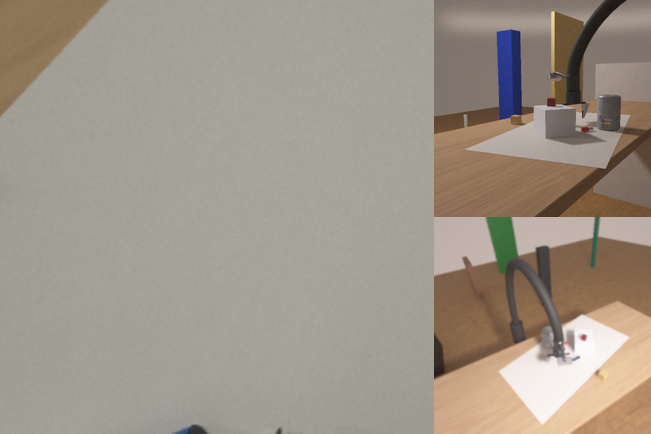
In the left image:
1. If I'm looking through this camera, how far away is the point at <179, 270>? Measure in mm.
That's 175 millimeters.
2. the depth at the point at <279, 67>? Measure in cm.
About 15.0 centimeters from the camera.
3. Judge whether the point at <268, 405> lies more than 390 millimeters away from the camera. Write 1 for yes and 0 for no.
0
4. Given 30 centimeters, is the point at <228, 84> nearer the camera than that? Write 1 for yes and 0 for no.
1
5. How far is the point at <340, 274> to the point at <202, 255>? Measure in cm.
About 4.4 centimeters apart.
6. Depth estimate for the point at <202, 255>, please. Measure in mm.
172 millimeters.
